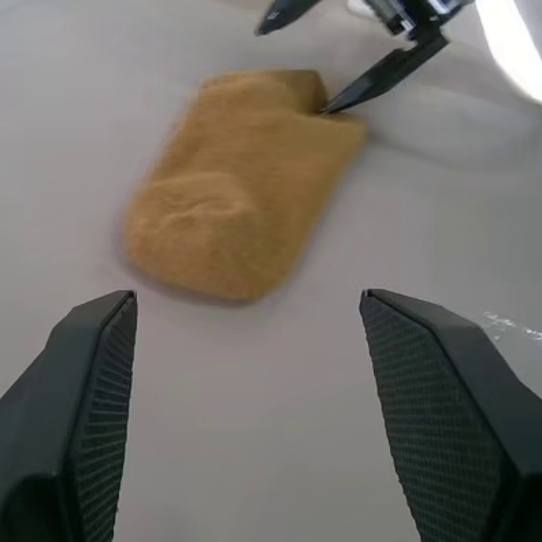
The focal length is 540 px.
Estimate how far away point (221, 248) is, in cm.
19.1
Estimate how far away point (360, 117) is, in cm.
28.7
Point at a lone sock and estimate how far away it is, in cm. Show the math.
Position in the image: (240, 186)
Endpoints: (169, 139), (318, 222)
Size in the image = √((318 - 169)² + (222 - 139)²) = 171 px
Actual size ≈ 7.6 cm
Distance = focal length · actual size / size in the image = 540 · 7.6 / 171 = 24.0 cm
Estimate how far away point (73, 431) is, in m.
0.063
